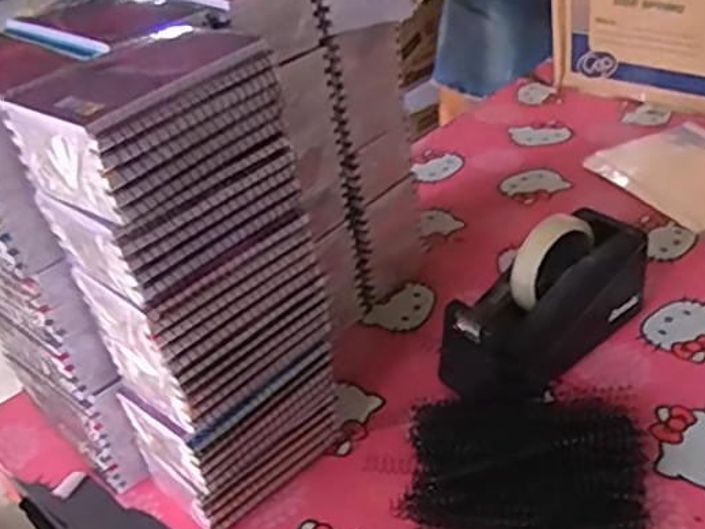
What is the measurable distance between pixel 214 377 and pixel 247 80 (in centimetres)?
19.3

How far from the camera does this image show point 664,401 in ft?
2.069

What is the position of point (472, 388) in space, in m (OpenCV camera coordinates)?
(0.099, 0.102, 0.627)

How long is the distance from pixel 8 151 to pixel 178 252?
11.4cm

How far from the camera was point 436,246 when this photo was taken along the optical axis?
0.866 meters

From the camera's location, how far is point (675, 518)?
540mm

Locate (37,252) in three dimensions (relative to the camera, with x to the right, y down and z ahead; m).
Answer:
(-0.200, -0.007, 0.507)

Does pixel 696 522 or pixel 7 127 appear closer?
pixel 7 127

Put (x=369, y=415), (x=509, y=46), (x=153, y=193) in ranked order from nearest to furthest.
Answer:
(x=153, y=193)
(x=369, y=415)
(x=509, y=46)

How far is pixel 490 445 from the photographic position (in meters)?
0.574

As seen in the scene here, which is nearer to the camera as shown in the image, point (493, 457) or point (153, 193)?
point (153, 193)

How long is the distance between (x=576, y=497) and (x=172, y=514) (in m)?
0.315

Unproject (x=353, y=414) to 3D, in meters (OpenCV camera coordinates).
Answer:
(0.001, 0.131, 0.671)

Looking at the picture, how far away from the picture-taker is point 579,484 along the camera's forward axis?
0.539m

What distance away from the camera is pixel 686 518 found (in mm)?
540

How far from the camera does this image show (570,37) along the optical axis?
3.832ft

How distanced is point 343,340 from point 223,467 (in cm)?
23.1

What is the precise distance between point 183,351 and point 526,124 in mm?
749

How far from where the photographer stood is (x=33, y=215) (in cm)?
49.6

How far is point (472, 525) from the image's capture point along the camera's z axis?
21.60 inches

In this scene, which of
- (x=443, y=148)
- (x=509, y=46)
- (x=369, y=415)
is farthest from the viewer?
(x=509, y=46)

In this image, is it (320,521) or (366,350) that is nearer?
(320,521)

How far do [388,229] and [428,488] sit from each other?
0.298 m
